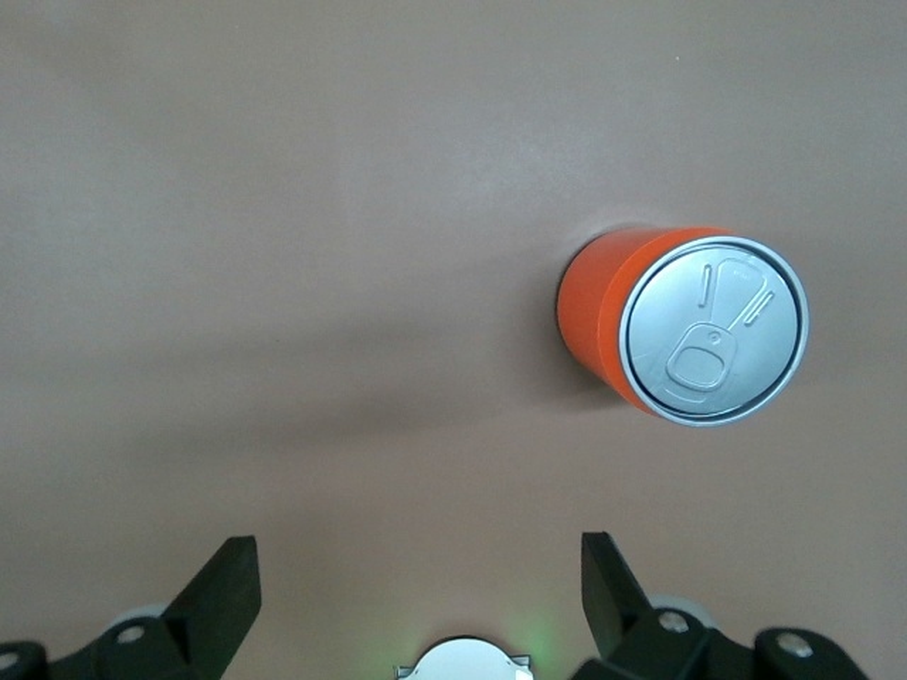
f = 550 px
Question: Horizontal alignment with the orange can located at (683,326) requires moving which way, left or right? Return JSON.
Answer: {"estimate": "right"}

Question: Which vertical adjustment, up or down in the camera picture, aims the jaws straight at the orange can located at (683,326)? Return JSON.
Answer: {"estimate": "up"}

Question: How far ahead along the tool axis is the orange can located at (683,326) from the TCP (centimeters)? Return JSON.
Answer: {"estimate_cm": 30.4}

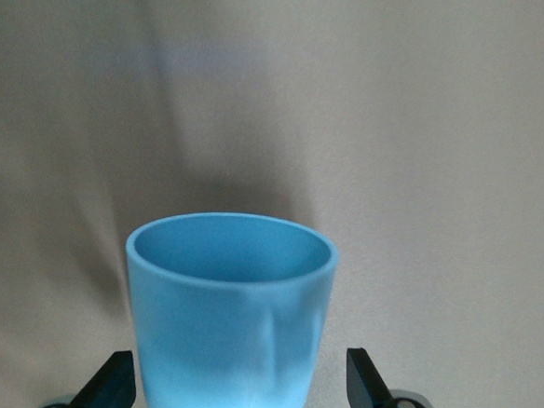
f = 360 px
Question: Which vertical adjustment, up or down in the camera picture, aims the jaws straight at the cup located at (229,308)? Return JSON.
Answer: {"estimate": "up"}

